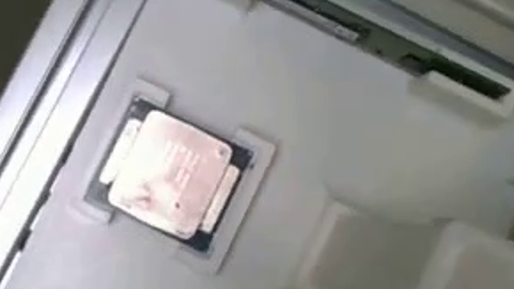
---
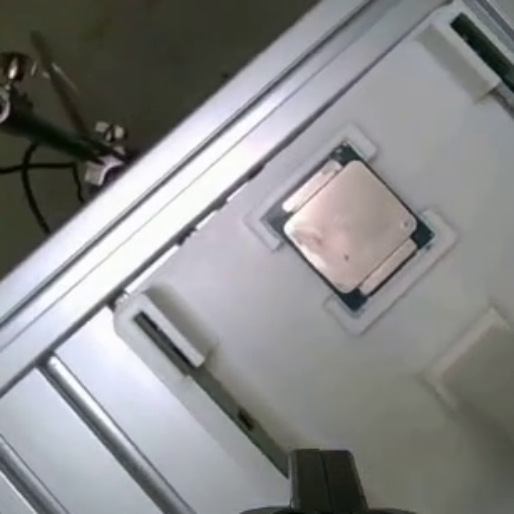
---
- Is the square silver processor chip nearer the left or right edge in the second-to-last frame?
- left
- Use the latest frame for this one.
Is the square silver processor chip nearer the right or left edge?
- right
